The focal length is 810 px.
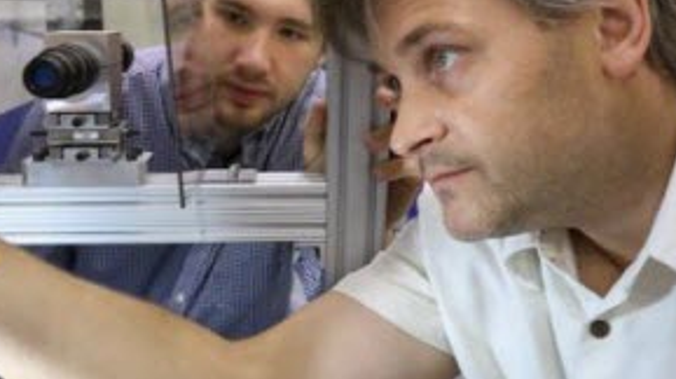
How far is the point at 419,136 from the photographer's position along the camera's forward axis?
2.16ft

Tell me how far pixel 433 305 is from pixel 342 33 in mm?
270

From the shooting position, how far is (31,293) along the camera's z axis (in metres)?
0.64

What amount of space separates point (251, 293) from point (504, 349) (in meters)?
0.46

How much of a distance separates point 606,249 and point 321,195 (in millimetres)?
278

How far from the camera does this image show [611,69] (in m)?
0.69

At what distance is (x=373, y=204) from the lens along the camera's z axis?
74 centimetres

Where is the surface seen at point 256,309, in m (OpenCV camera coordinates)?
(-0.12, 0.17, 1.15)

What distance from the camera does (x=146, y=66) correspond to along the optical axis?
102 cm

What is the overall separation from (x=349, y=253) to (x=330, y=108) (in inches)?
5.5

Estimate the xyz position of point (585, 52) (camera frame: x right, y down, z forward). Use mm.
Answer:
(202, -112, 678)

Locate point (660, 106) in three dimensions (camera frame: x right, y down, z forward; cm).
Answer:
(28, -7, 73)

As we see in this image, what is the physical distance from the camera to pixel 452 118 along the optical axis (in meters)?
0.67

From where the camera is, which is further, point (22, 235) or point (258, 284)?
point (258, 284)

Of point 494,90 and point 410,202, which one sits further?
point 410,202

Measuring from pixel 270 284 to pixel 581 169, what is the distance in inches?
22.5

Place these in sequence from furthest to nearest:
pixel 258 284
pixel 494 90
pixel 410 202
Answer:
pixel 258 284, pixel 410 202, pixel 494 90

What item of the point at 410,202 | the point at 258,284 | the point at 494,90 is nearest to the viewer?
the point at 494,90

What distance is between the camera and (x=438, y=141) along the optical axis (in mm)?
672

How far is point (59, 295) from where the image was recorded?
66 cm

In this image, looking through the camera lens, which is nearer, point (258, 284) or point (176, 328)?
point (176, 328)

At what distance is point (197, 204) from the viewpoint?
0.72 metres

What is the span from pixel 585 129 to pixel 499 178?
8cm
